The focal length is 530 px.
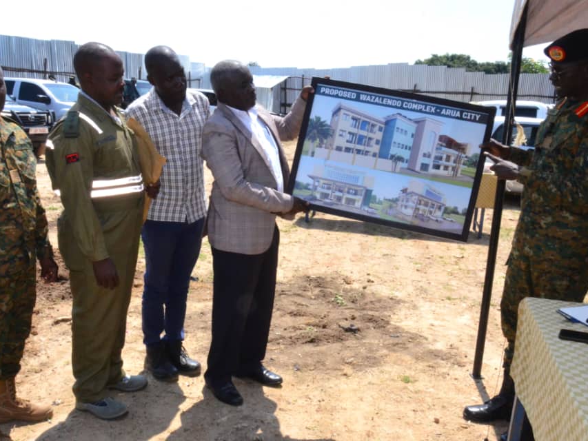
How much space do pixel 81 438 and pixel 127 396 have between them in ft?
1.55

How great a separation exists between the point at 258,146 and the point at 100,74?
0.94 m

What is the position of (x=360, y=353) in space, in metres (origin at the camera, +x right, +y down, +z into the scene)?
(0.51, 1.04, 4.12)

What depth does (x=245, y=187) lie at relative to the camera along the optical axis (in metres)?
2.95

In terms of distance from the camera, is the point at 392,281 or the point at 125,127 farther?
the point at 392,281

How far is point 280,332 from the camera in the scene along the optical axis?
448cm

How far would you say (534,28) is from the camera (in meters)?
3.57

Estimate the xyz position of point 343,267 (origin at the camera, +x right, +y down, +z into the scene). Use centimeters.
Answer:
(59, 55, 631)

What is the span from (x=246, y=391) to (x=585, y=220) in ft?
7.59

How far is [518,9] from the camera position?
11.4 feet

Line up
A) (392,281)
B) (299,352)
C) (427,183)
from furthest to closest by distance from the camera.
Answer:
(392,281) > (299,352) > (427,183)

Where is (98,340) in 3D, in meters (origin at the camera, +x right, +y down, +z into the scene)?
(-1.15, 0.71, 3.07)

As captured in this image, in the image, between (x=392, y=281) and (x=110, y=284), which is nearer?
(x=110, y=284)

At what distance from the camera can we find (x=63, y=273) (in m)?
5.46

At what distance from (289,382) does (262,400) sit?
309 millimetres

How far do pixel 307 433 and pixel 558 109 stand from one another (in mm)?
2430

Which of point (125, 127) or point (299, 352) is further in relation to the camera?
point (299, 352)

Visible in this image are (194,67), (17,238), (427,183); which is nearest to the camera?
(17,238)

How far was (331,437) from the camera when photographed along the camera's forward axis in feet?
10.2

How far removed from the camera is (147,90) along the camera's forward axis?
1798 cm

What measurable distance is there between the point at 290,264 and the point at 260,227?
3173 millimetres

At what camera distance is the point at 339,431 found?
3182mm

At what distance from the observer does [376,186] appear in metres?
3.36
